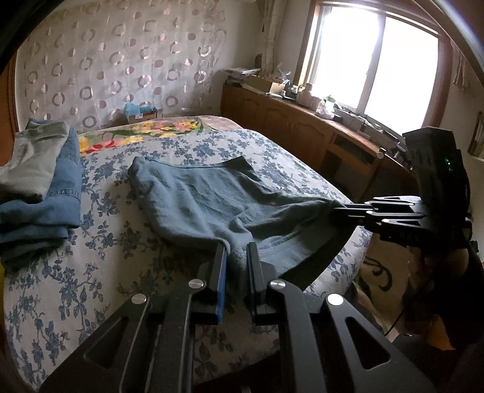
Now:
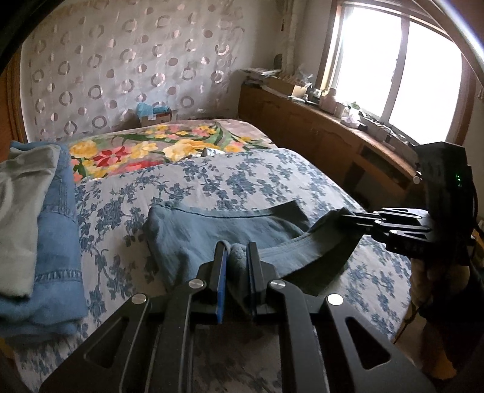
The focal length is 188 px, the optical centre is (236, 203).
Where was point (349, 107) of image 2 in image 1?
[325, 101]
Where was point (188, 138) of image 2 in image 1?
[171, 132]
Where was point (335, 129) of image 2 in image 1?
[309, 121]
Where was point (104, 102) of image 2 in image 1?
[94, 103]
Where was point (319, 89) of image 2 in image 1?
[297, 85]
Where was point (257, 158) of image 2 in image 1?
[221, 135]
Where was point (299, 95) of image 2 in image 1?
[277, 92]
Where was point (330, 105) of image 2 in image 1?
[306, 100]
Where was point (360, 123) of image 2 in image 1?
[335, 114]
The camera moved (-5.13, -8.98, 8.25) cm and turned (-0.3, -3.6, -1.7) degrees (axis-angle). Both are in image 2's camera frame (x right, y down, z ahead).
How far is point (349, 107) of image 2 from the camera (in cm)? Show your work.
Same point in image 1: (325, 101)
Lens distortion: too large to triangulate
Estimated depth: about 127.6 cm
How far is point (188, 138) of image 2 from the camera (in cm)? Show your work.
Same point in image 1: (171, 132)
Lens distortion: too large to triangulate
Estimated depth: about 102.4 cm
